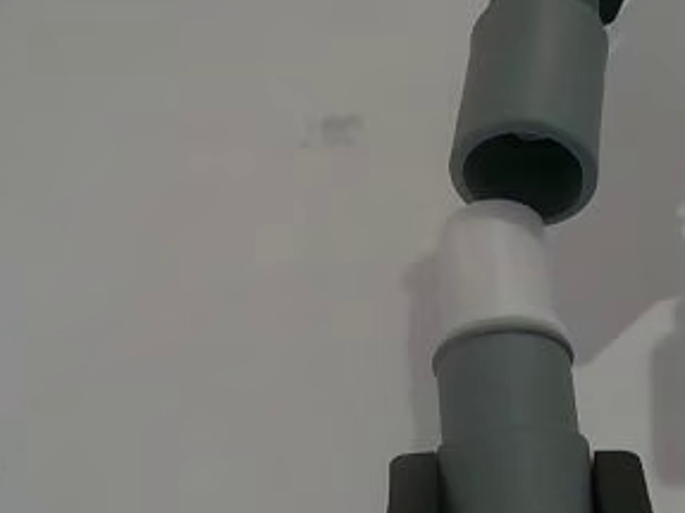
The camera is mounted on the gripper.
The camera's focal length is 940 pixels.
Length of the straight line joining the spot at pixel <142, 416> and the collar located at <533, 96>, in millimeters? Roughly is fine. Number only. 202
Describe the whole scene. A grey tube with an open end sits above a white cylindrical piece, which rises from a grey cylindrical part flanked by two dark fingers at the bottom edge. Behind them is a plain, pale surface with soft shadows and a faint dark smudge. The lighting is dim.
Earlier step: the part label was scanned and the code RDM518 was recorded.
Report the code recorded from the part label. The recorded code was RDM518.
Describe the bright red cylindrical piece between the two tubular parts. It's white, not red.
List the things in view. A grey hollow tube, a white cylindrical piece, a grey cylindrical part below it, dark gripper fingers and a pale surface with a faint smudge.
